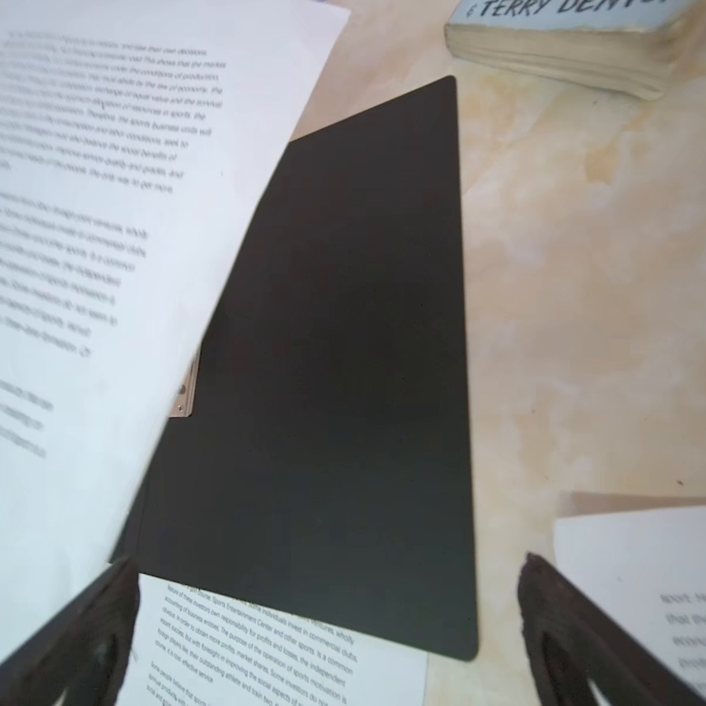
The TCP must translate sideways to align with the black cover at pixel (303, 508), by 0.011 m left.
The black cover at pixel (303, 508) lies ahead of the gripper tips, along the gripper axis, by 0.105 m.
